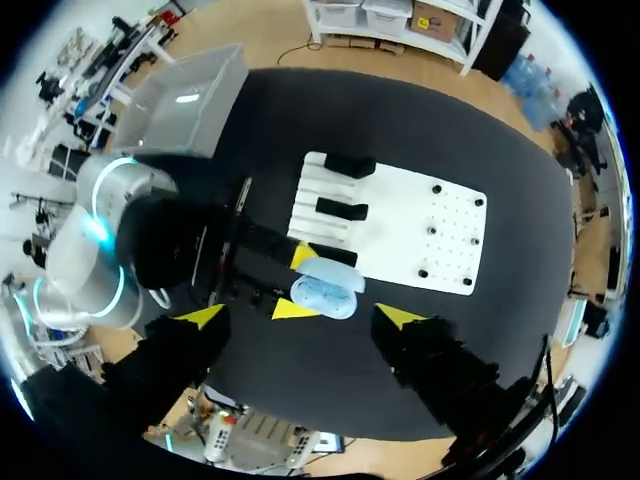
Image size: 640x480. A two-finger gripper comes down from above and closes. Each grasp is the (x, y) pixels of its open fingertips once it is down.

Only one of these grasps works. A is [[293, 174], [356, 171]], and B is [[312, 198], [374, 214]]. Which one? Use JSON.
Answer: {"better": "B", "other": "misses"}

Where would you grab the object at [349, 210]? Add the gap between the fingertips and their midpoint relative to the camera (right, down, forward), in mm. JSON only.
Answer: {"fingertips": [[313, 201], [371, 217]], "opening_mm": 81, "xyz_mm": [46, -32, 277]}

